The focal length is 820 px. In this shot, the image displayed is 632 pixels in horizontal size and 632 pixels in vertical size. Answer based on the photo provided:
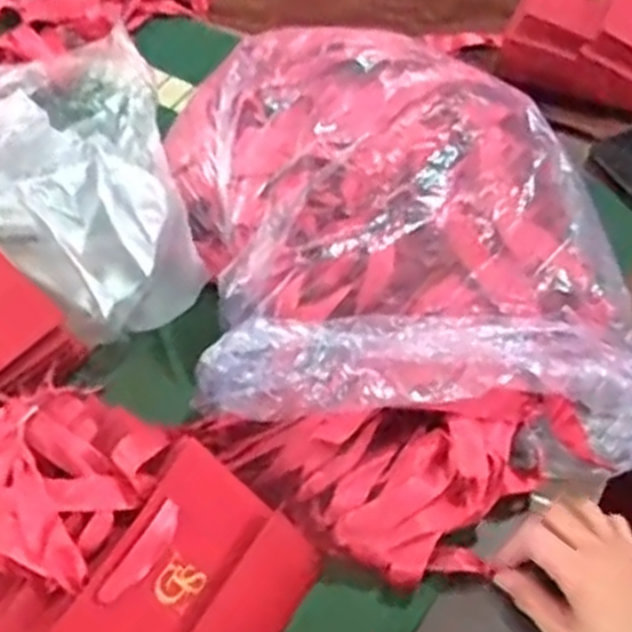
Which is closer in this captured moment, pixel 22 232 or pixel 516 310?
pixel 516 310

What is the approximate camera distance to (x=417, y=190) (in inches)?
22.48

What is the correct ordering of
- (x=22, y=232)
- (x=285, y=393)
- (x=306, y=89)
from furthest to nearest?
(x=22, y=232)
(x=306, y=89)
(x=285, y=393)

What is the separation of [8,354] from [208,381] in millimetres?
155

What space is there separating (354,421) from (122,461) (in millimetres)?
149

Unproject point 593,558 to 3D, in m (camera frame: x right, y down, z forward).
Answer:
(0.172, 0.150, 0.492)

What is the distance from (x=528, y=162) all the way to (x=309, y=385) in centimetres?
25.2

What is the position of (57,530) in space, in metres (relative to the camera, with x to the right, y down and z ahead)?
(-0.135, 0.114, 0.438)

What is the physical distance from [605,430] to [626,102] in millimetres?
347

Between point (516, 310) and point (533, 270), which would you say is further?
point (533, 270)

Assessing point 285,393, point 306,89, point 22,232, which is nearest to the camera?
point 285,393

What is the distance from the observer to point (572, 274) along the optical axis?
55.7 centimetres

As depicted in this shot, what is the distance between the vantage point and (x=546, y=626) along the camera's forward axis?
1.616 feet

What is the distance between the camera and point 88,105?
79.4 centimetres

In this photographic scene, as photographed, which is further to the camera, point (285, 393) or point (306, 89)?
point (306, 89)

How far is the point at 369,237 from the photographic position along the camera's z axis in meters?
0.545

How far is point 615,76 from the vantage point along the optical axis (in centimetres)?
74.7

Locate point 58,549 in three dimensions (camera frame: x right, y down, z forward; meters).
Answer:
(-0.135, 0.123, 0.437)

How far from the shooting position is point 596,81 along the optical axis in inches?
29.92

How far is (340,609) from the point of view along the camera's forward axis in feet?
1.915

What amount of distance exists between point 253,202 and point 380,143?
94mm

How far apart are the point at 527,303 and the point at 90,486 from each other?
29.8 centimetres

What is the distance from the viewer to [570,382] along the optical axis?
0.520 metres
